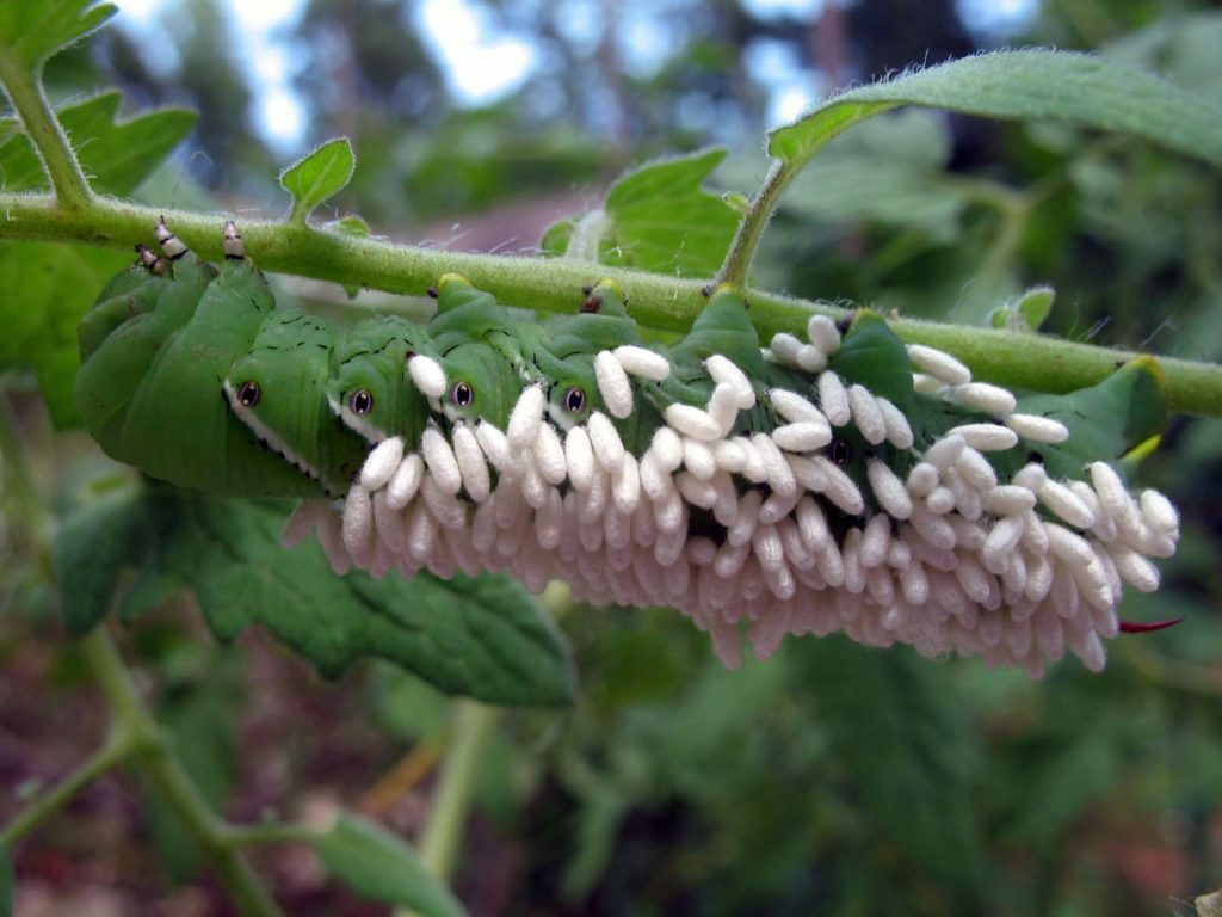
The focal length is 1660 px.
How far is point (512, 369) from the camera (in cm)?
9.5
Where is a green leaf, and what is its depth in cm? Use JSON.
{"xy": [319, 599], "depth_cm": 10.6}
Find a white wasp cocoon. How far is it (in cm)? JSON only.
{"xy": [985, 436], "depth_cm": 9.5}
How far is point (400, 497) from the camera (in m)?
0.089
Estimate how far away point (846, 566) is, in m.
0.094
